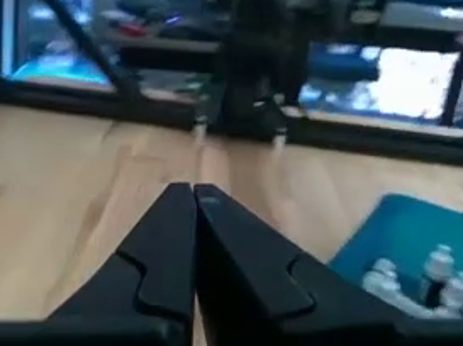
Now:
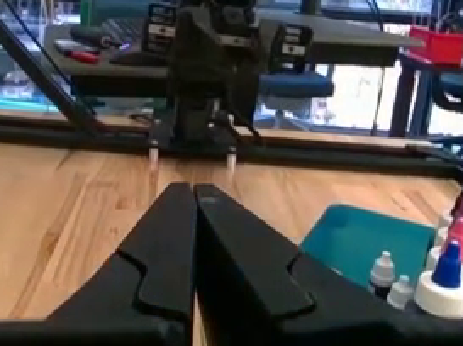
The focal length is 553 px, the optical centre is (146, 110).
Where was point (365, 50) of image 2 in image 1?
[421, 33]
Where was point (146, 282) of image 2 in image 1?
on the gripper
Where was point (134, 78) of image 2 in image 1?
[181, 52]
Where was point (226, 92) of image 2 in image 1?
[277, 69]
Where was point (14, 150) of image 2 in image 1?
[59, 119]
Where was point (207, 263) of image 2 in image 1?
on the gripper
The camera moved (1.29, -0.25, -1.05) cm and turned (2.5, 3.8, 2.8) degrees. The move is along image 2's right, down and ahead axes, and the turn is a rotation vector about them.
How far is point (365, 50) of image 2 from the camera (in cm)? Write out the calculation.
Match in image 1: (421, 33)
Lens distortion: small
Corrected for the turn = (421, 33) rotated by (-2.5, -3.8, -2.8) degrees = (372, 47)
Disparity in x = 372 - 365 = 7 px, too small to triangulate
Estimated depth: about 113.9 cm
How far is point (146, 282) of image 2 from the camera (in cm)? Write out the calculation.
Match in image 1: it moves with the camera, so can't triangulate
Estimated depth: about 6.6 cm
